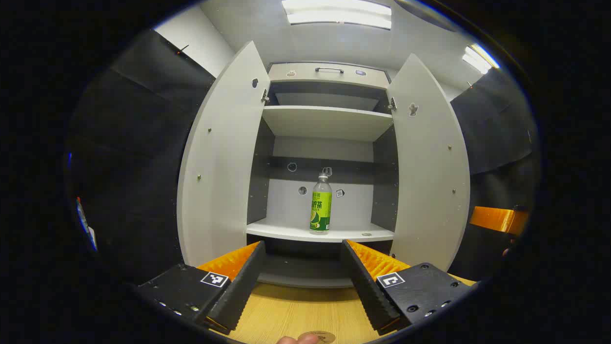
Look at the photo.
Depth of the cabinet at (330, 123) from the viewer (cm)? -> That's 56 centimetres.
So how far away from us is the spot at pixel (236, 265) in this picture (cm)? -> It's about 9 centimetres away.
What's the camera depth reading for the bottle at (321, 204) (cm)? -> It's roughly 44 centimetres from the lens.
I'd like the distance from the camera to the spot at pixel (197, 195). I need it in cm. -> 21 centimetres, roughly.
